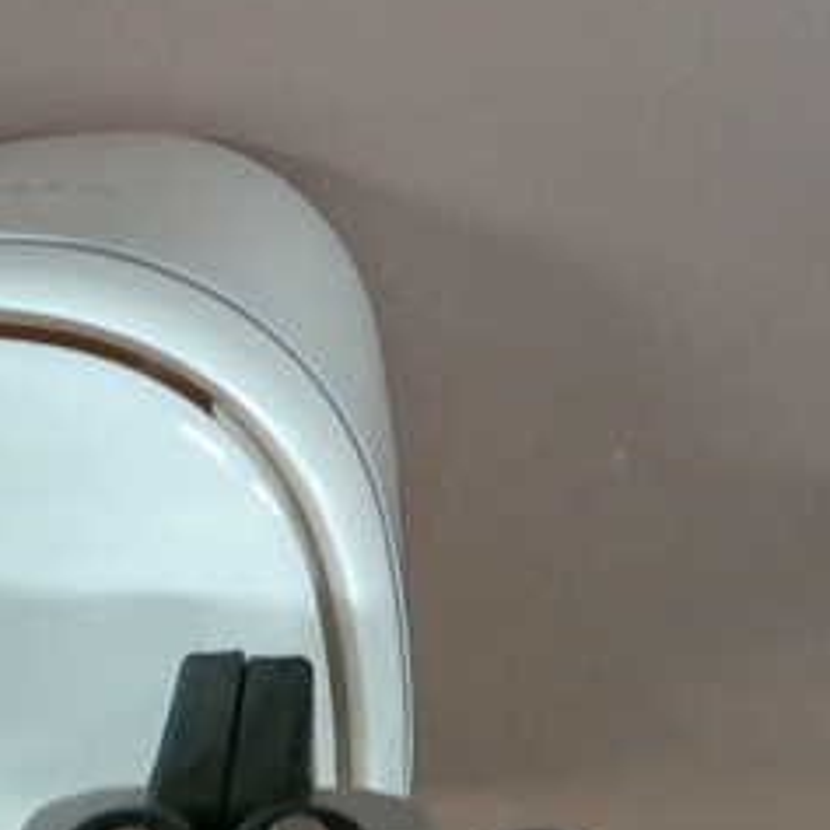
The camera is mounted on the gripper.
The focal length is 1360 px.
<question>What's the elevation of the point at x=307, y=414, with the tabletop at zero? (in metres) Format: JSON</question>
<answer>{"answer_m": 0.130}</answer>
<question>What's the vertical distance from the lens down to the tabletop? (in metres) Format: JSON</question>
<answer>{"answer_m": 0.289}</answer>
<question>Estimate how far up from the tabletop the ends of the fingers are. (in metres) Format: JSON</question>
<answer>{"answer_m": 0.152}</answer>
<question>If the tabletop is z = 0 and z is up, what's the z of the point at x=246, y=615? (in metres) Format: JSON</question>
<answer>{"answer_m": 0.136}</answer>
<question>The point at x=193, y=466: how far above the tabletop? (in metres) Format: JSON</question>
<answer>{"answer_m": 0.138}</answer>
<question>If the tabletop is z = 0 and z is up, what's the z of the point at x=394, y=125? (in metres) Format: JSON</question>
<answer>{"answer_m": 0.000}</answer>
